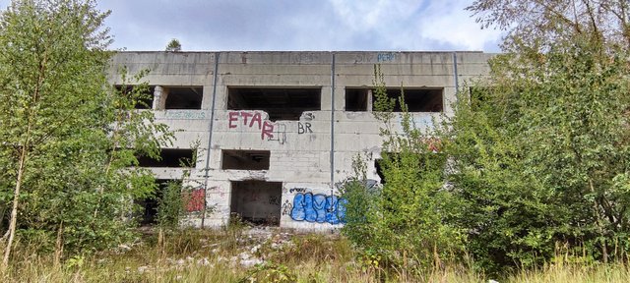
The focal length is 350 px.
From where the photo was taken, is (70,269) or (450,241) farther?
(450,241)

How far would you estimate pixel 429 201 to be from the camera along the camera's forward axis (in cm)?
515

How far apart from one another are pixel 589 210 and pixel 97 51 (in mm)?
7589

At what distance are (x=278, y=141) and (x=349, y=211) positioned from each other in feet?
29.9

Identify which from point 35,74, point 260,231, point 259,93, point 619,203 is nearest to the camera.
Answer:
point 35,74

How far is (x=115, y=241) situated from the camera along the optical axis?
15.0 ft

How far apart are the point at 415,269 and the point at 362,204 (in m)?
1.50

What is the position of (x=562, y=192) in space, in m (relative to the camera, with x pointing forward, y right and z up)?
(4.83, 3.38, -0.69)

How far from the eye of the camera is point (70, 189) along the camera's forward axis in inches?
167

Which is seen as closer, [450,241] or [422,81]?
[450,241]

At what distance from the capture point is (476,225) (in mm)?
5738

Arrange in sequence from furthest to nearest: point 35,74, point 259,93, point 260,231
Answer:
point 259,93, point 260,231, point 35,74

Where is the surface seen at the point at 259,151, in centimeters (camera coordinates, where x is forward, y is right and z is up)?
(1548, -243, -45)

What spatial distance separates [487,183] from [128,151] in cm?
557

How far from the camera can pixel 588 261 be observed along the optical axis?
4398mm

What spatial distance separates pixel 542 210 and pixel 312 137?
10.3m

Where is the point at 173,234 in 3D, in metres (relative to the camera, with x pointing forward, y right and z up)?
(8.75, -3.49, -2.30)

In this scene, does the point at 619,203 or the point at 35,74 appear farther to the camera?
the point at 619,203

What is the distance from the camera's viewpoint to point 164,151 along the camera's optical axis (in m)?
17.0

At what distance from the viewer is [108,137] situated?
5.34 metres

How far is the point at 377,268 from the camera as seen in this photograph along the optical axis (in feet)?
15.9

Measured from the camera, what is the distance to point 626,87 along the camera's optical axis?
15.8 ft

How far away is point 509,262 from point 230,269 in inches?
168
